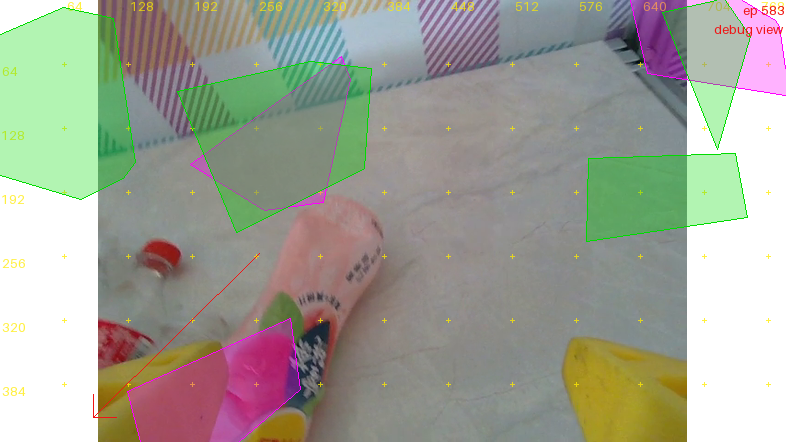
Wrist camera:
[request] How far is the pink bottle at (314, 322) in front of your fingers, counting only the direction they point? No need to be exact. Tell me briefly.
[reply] Estimated 4 inches.
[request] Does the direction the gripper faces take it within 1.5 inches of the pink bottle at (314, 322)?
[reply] Nope.
